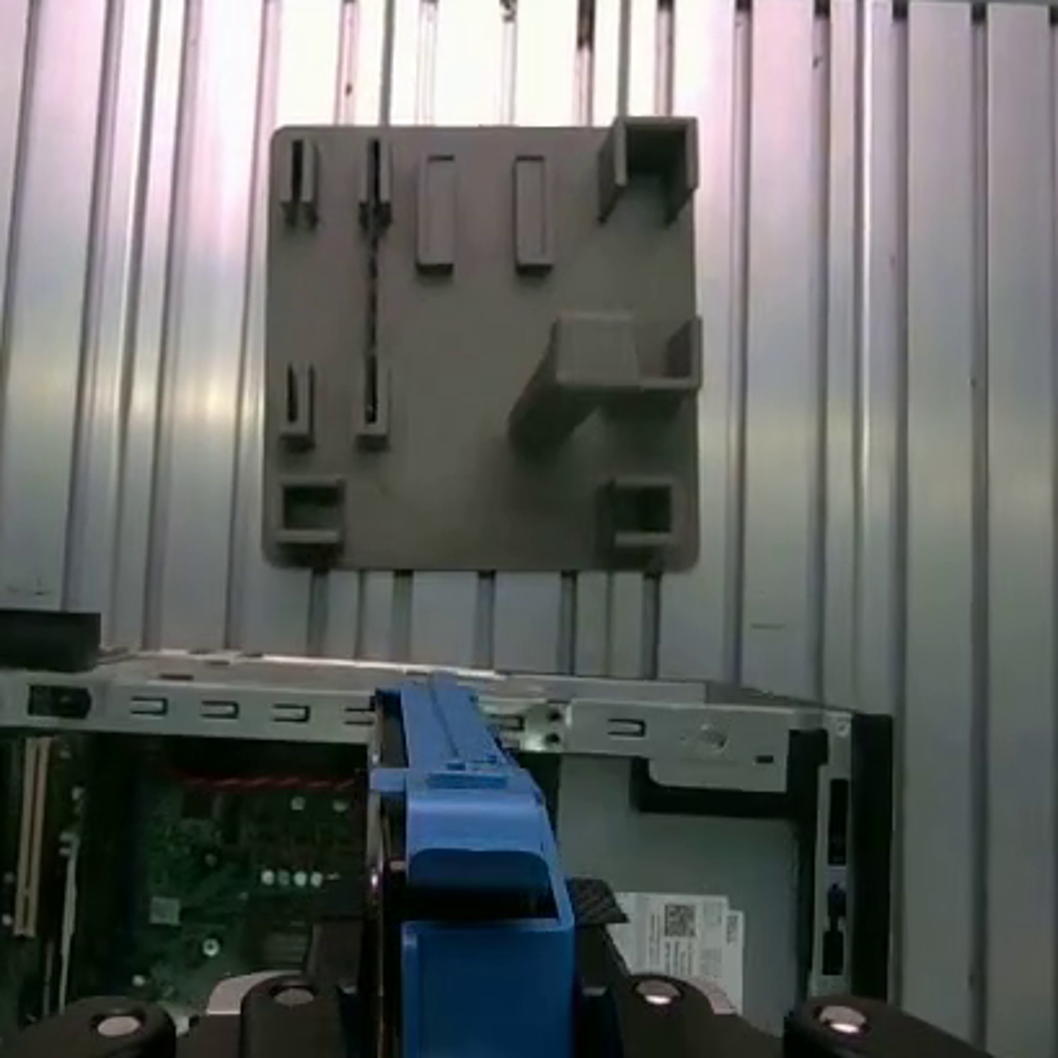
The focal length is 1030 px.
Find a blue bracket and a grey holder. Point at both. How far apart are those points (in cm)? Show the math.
Blue bracket: at (490, 960), depth ≈ 12.5 cm
Grey holder: at (485, 350), depth ≈ 49.2 cm
Offset in the image plane ≈ 14.4 cm
Depth offset = 49.2 − 12.5 = 36.7 cm
Distance = √(offset in the image plane² + depth offset²) = √(14.4² + 36.7²) = 39.4 cm
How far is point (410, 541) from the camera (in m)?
0.486
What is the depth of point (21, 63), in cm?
51.5
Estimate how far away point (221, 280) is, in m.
0.506
